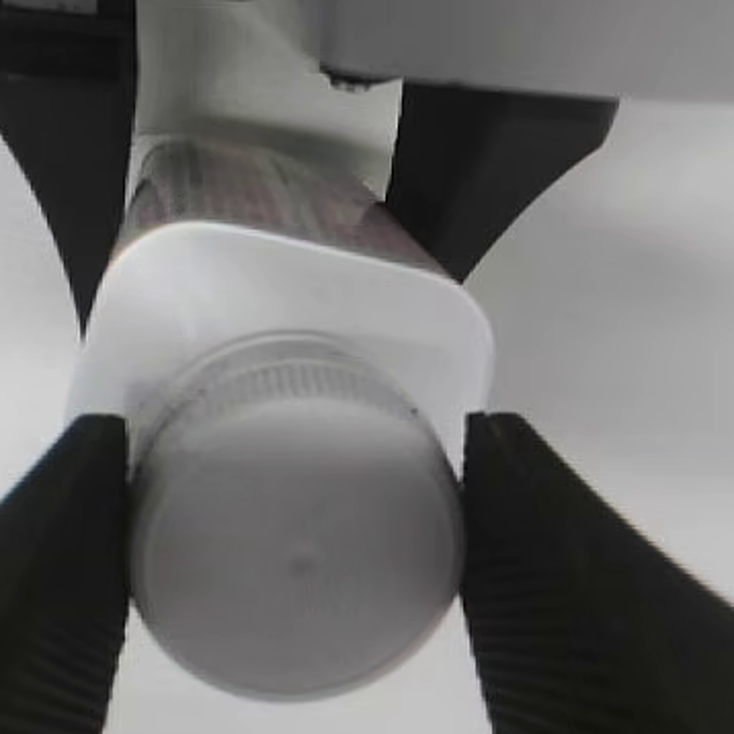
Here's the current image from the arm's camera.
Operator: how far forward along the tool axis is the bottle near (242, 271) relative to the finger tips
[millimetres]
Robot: 17 mm
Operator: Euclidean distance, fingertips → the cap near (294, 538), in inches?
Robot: 0.5 in
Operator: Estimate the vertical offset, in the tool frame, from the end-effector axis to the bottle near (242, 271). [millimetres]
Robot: 22 mm up
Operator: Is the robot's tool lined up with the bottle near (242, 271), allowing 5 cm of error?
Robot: yep
